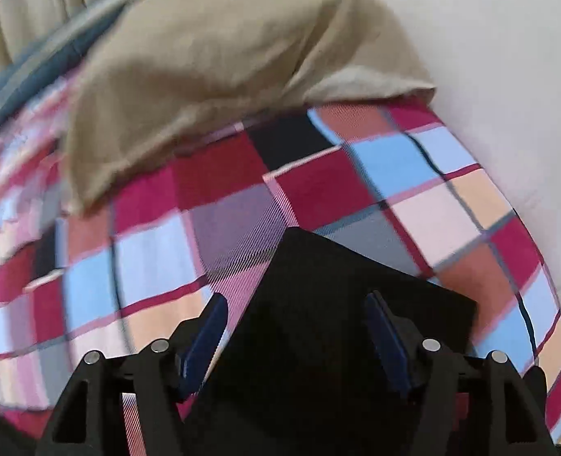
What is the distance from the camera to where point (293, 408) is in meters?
0.118

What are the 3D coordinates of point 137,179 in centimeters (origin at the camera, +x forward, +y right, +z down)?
(21.1, -13.9, -4.6)

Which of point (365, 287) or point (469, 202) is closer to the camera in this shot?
point (365, 287)

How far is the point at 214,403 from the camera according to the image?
120mm

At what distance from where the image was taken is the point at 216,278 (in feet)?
0.539

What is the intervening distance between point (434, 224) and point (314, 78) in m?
0.184

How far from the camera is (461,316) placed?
132 millimetres

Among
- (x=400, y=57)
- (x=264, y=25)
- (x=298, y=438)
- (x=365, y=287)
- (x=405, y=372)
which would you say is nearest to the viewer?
(x=405, y=372)

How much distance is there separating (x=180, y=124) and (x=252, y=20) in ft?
0.397

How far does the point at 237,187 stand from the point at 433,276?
16.4 centimetres

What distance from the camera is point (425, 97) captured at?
0.783ft

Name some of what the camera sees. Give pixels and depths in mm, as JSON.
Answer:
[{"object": "beige pillow", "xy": [214, 70], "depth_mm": 189}, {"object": "pants", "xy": [337, 294], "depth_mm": 152}]

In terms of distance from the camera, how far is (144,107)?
187mm

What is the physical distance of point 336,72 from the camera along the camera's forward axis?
222 mm

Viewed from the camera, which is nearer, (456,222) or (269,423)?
(269,423)

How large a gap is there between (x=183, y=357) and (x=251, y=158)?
0.174 metres

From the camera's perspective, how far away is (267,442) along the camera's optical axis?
10.7 centimetres

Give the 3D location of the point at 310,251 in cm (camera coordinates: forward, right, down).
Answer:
(16.8, 2.0, 1.6)
